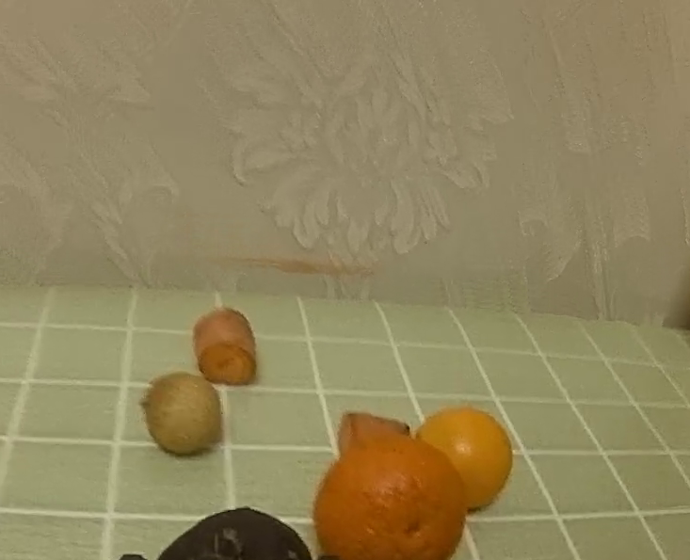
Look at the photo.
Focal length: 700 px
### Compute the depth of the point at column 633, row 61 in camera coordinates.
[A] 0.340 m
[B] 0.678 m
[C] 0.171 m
A

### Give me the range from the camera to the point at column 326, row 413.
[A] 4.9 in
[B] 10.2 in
B

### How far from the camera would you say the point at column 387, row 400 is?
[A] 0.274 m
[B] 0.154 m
A

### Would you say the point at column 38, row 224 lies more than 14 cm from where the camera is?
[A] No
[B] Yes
B

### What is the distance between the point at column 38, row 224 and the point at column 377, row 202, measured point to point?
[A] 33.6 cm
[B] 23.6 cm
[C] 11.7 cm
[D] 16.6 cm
D

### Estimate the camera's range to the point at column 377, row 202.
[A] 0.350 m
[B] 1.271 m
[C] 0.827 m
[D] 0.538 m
A

